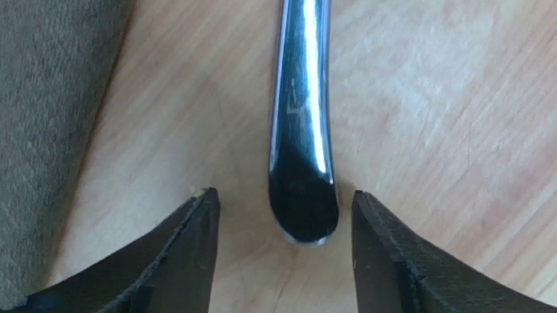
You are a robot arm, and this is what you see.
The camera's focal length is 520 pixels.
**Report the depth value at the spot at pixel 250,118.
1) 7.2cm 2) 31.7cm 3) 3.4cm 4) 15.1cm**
4

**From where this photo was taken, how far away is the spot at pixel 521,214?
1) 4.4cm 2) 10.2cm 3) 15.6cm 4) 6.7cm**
3

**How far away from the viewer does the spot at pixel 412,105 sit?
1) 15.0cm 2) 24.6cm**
1

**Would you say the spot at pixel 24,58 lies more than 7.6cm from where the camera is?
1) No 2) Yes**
2

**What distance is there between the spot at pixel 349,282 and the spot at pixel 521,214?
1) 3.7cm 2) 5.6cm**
2

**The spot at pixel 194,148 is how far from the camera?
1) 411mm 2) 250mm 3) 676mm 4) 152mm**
4

